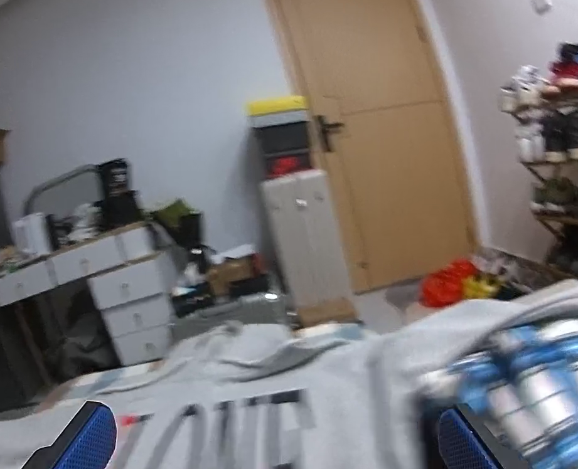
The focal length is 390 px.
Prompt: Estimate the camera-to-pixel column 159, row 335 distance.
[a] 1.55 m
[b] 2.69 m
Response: [a] 1.55 m

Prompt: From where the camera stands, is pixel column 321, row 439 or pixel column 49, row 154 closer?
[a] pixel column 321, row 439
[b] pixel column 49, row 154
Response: [a] pixel column 321, row 439

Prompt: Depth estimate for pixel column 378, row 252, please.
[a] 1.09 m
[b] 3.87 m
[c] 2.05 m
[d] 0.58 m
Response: [c] 2.05 m

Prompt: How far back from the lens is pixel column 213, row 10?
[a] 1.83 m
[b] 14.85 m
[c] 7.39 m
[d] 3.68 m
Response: [a] 1.83 m

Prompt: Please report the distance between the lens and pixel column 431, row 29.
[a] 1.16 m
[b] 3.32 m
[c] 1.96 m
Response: [c] 1.96 m

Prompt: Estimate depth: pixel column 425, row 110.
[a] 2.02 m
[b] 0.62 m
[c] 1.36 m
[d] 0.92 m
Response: [a] 2.02 m

